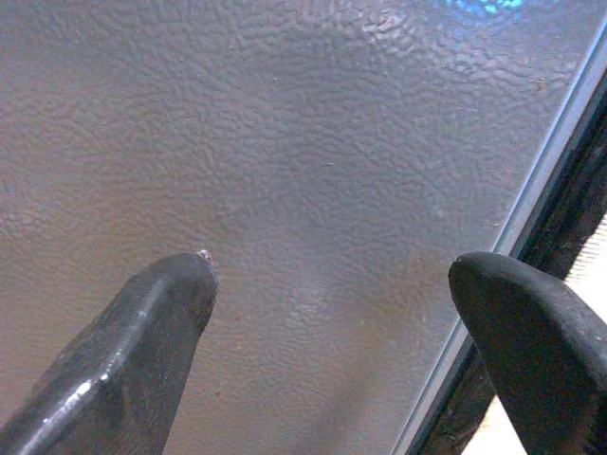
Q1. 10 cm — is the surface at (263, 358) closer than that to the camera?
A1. no

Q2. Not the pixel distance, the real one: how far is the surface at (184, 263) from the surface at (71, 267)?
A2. approx. 9.6 cm

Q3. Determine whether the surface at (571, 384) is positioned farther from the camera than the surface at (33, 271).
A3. no

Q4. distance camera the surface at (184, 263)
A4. approx. 8.6 cm

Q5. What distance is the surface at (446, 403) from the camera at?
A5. approx. 15.5 cm

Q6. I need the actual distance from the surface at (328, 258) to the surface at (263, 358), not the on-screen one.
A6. approx. 5.6 cm

